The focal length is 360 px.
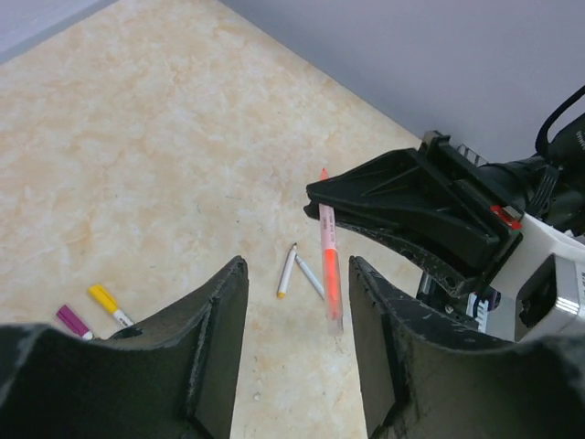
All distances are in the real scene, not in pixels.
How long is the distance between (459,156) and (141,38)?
58.7 centimetres

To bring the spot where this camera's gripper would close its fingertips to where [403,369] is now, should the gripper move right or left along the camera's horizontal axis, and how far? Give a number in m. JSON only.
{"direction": "right", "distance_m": 0.020}

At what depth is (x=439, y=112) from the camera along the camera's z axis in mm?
760

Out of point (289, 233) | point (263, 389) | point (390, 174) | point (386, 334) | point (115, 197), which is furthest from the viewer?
point (289, 233)

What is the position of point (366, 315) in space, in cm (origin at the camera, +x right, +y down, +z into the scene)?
(2.1, 2.9, 10.7)

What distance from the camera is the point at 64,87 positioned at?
51.4 centimetres

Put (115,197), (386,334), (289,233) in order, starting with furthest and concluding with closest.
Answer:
(289,233) → (115,197) → (386,334)

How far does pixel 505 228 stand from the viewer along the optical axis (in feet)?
0.657

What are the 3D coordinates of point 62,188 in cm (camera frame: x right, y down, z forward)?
(-30.1, -4.0, 45.3)

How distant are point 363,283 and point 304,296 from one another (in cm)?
40.3

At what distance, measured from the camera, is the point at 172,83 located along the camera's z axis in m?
0.586

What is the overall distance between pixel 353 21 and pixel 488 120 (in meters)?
0.340

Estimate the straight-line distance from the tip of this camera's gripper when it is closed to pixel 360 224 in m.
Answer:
0.109

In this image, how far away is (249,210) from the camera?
537 millimetres

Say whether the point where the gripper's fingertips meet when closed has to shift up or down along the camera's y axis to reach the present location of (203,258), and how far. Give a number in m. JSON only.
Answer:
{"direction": "down", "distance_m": 0.032}

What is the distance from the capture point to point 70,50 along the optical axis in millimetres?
544

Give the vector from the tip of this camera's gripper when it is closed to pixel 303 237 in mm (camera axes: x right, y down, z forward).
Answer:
(8, 7, 402)

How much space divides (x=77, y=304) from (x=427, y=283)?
508 mm

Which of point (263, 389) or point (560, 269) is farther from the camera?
point (263, 389)

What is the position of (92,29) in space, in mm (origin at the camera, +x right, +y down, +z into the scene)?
(-334, -311, 576)

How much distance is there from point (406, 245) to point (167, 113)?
459mm

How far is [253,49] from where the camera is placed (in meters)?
0.693

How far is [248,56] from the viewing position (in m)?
0.680

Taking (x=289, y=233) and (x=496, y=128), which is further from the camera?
(x=496, y=128)

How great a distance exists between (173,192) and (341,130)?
1.120 ft

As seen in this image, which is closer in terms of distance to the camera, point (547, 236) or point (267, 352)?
point (547, 236)

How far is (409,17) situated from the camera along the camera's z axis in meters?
0.647
